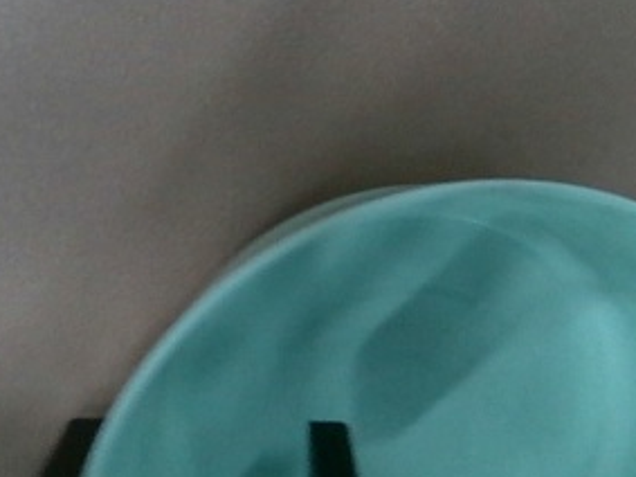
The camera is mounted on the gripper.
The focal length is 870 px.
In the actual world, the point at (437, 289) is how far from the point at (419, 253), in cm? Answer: 0.8 centimetres
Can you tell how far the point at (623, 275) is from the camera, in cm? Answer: 15.3 centimetres
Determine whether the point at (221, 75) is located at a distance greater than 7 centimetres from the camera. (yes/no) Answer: Yes
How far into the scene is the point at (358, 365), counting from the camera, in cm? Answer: 16.2 centimetres
